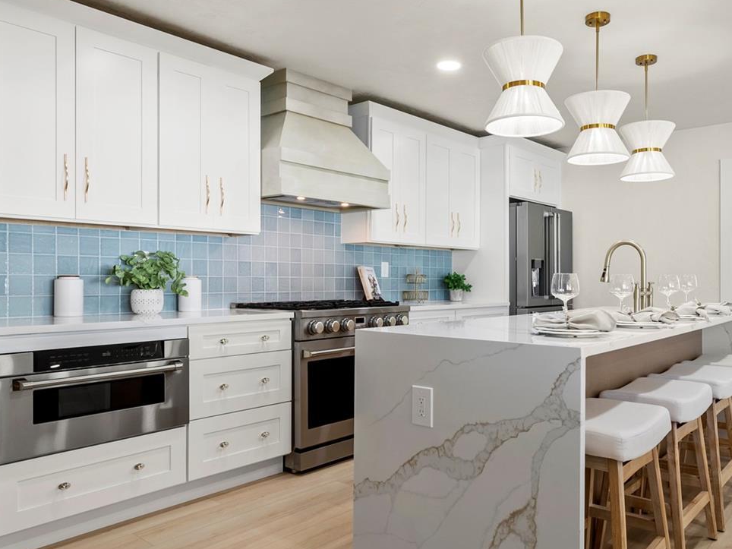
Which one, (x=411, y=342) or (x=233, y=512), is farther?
(x=233, y=512)

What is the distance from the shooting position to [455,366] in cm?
194

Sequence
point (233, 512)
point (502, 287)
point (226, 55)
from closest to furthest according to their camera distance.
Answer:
point (233, 512)
point (226, 55)
point (502, 287)

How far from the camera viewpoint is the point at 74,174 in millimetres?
3020

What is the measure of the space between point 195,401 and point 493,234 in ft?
9.78

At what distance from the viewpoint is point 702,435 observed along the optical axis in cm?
238

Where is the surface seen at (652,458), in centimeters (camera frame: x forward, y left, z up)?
(193, -98, -63)

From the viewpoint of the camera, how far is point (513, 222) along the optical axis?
5172mm

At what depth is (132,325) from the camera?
9.40 ft

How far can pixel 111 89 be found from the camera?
3.13 m

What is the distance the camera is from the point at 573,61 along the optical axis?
3.50 m

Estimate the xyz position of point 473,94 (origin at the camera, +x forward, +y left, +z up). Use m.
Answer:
(4.27, -0.78, 1.29)

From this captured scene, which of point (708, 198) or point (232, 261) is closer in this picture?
point (232, 261)

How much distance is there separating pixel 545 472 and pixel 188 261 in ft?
8.74

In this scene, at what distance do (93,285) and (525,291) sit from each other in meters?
3.32

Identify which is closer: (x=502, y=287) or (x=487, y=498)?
(x=487, y=498)

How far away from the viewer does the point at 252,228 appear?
371 centimetres

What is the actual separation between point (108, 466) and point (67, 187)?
4.17ft

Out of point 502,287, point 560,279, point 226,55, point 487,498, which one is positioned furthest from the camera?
point 502,287

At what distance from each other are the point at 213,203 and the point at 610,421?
2500 millimetres

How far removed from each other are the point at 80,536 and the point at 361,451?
4.53 feet

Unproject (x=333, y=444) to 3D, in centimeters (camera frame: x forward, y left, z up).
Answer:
(363, 17, -101)

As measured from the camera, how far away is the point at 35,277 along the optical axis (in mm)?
3188
